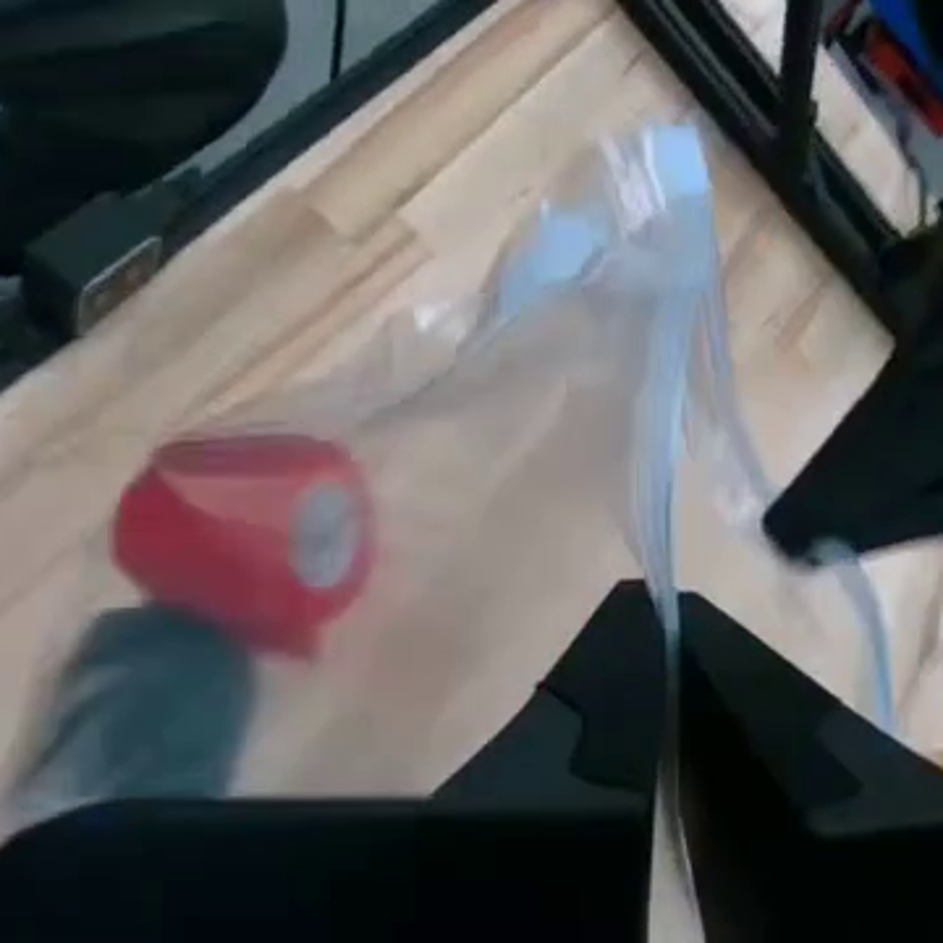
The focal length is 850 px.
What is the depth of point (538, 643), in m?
0.461
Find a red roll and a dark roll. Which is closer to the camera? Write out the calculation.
Red roll: at (242, 535), depth ≈ 38.7 cm
Dark roll: at (137, 703), depth ≈ 34.9 cm
Compare the depths: 34.9 < 38.7
Closer: dark roll
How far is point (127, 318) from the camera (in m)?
0.379
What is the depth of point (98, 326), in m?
0.371
